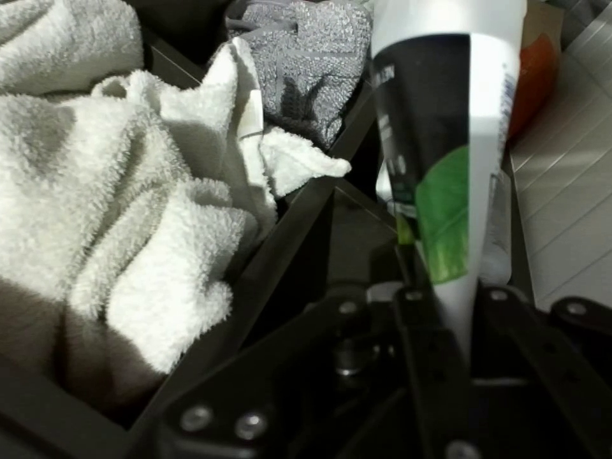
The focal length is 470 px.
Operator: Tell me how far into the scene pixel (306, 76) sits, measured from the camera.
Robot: I'd estimate 50.2 cm.
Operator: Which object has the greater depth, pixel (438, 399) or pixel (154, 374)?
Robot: Pixel (154, 374) is farther.
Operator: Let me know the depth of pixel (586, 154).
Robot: Roughly 51.8 cm.
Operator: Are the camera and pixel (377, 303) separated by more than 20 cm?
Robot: No
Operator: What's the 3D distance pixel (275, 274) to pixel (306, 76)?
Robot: Straight line: 30.4 cm.
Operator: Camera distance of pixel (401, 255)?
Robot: Pixel (401, 255) sits about 15.0 cm away.
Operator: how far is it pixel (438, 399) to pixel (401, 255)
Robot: approx 7.4 cm
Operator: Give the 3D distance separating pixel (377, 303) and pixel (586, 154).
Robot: 50.3 cm
